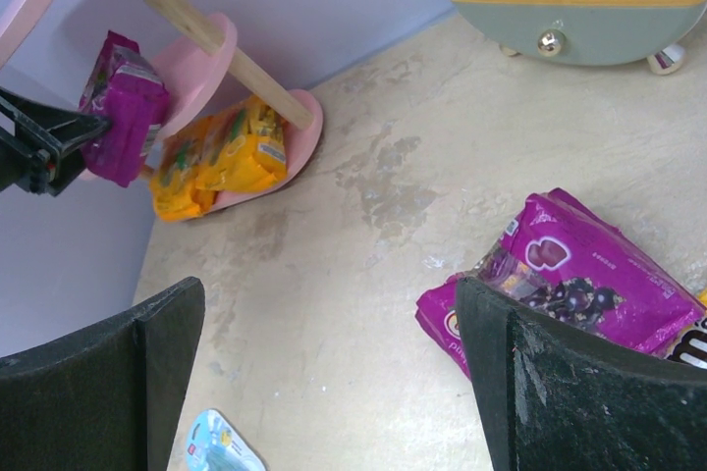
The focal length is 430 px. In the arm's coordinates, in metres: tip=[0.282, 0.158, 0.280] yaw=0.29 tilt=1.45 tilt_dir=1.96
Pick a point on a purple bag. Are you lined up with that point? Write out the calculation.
Purple bag: pixel (564, 264)
Going straight down, the gripper lands at: (545, 395)
Offset right in the image ≈ 0.050 m
Offset up in the image ≈ 0.065 m
Image right, in the arm's axes = (cos(yaw), sin(yaw)) = (cos(0.29), sin(0.29)) = (0.958, 0.286)
Image up, in the arm's axes = (-sin(yaw), cos(yaw)) = (-0.286, 0.958)
Move = offset right × image right + offset up × image up = 0.050 × (0.958, 0.286) + 0.065 × (-0.286, 0.958) = (0.029, 0.077) m
Goal = tip + move = (0.282, 0.158) + (0.029, 0.077) = (0.311, 0.235) m
Distance to move = √(0.029² + 0.077²) = 0.082 m
Lined up (within 0.02 m)? 0.082 ≥ 0.02, so no
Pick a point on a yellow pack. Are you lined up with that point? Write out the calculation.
Yellow pack: pixel (244, 154)
Going straight down, the gripper lands at: (545, 395)
Offset right in the image ≈ -0.271 m
Offset up in the image ≈ 0.313 m
Image right, in the arm's axes = (cos(yaw), sin(yaw)) = (cos(0.29), sin(0.29)) = (0.958, 0.286)
Image up, in the arm's axes = (-sin(yaw), cos(yaw)) = (-0.286, 0.958)
Move = offset right × image right + offset up × image up = -0.271 × (0.958, 0.286) + 0.313 × (-0.286, 0.958) = (-0.349, 0.222) m
Goal = tip + move = (0.282, 0.158) + (-0.349, 0.222) = (-0.067, 0.380) m
Distance to move = √((-0.349)² + 0.222²) = 0.414 m
Lined up (within 0.02 m)? 0.414 ≥ 0.02, so no
